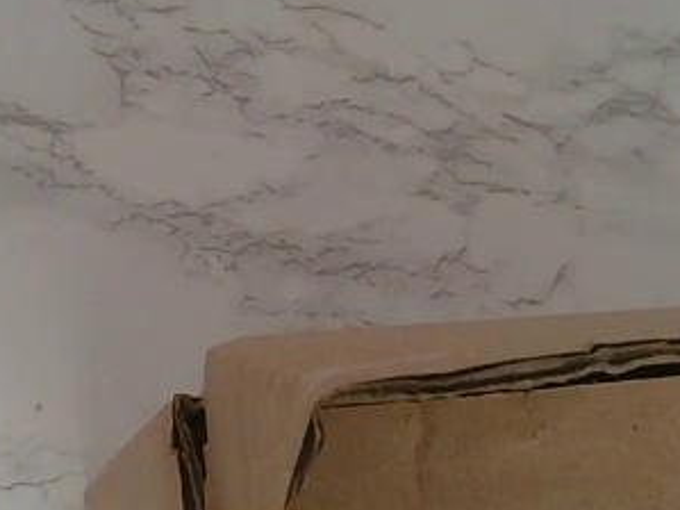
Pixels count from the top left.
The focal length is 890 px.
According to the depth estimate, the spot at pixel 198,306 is 28 centimeters from the camera.
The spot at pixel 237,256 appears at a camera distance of 29 centimeters.
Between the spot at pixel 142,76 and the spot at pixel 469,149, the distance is 12 centimeters.
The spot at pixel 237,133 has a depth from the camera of 30 centimeters.
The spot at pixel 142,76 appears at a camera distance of 30 centimeters.
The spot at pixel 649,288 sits 34 centimeters from the camera.
